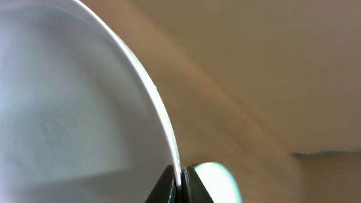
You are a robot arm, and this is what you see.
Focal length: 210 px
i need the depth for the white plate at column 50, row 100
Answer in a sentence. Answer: I'd say 0.128m.
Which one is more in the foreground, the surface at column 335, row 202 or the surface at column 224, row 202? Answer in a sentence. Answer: The surface at column 224, row 202 is in front.
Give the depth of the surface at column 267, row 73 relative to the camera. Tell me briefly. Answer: Maybe 0.512m.
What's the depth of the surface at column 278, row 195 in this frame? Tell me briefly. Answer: Looks like 0.617m.
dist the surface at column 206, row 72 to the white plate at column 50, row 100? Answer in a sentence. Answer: It comes to 0.419m.
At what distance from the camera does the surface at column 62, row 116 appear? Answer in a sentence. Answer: It's roughly 0.127m from the lens.
